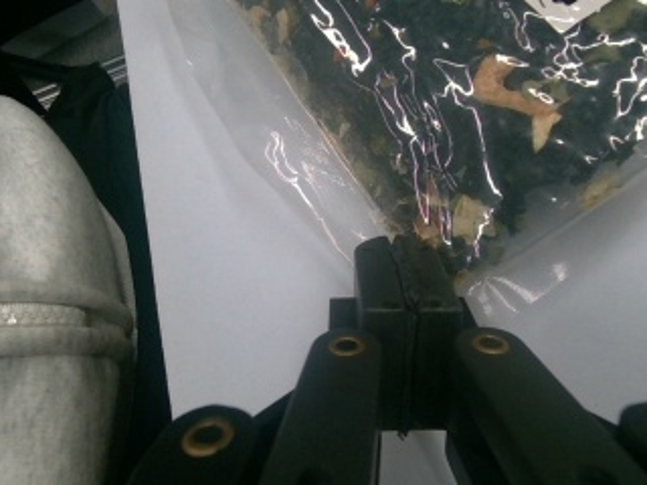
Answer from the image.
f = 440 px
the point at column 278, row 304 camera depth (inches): 4.8
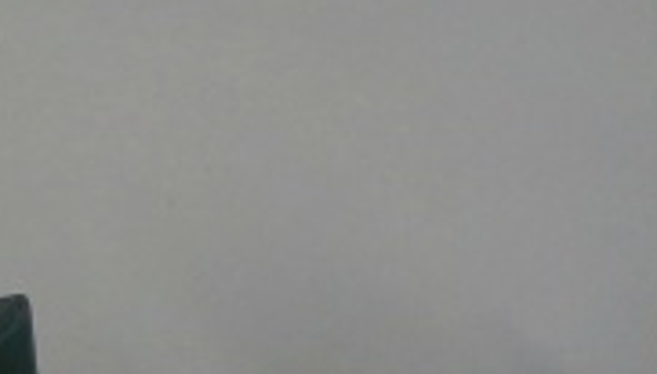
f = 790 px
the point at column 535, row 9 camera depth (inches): 9.5
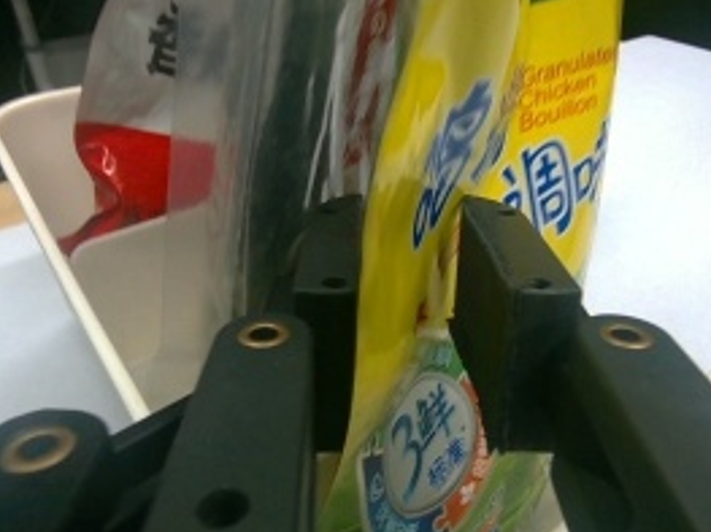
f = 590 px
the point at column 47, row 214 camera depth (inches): 9.1
